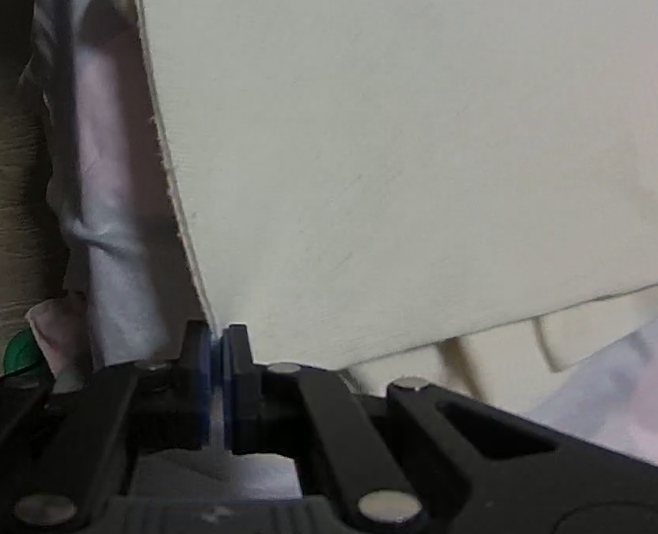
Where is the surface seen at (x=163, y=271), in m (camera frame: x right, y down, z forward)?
(-0.058, 0.002, 0.203)

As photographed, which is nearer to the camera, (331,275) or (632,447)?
(331,275)

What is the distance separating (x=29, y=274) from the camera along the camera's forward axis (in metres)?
0.629

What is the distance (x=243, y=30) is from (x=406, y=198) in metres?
0.084

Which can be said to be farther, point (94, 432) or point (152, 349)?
point (152, 349)

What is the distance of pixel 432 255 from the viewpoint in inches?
8.50

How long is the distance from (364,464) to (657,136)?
265 mm

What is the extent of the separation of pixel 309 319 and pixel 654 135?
0.660ft

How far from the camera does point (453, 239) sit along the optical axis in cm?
21.9

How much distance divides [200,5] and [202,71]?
2.6 cm

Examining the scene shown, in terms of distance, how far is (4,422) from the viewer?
7.2 centimetres

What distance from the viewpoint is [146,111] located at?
202 mm

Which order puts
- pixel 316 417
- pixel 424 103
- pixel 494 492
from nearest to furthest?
pixel 494 492 < pixel 316 417 < pixel 424 103

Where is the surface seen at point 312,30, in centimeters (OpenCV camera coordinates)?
(-0.4, -8.7, 20.6)

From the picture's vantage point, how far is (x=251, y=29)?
19.5cm

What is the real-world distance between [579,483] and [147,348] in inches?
6.65

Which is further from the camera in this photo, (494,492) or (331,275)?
(331,275)

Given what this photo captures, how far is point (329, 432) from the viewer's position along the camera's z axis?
81 millimetres

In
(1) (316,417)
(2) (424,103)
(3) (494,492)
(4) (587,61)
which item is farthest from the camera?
(4) (587,61)

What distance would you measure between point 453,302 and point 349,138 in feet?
0.234

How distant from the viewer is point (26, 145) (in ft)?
2.068

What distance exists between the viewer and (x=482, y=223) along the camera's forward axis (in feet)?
0.731

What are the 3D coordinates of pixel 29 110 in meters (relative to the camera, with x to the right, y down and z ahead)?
(-0.363, -0.190, 0.632)
